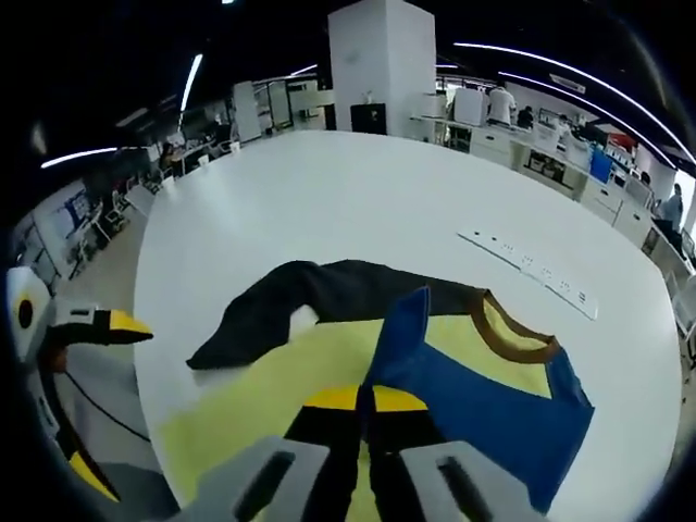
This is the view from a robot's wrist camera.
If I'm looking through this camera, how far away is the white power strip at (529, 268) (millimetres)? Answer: 307
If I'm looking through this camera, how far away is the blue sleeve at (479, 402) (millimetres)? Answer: 164
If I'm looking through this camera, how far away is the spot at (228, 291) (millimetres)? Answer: 306
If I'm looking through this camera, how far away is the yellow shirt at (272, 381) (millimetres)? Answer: 209
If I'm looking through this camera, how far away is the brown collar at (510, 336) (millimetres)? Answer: 224
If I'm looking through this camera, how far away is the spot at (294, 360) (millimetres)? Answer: 226
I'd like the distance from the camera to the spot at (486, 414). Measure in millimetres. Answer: 155
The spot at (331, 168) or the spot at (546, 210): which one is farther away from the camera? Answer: spot at (331, 168)
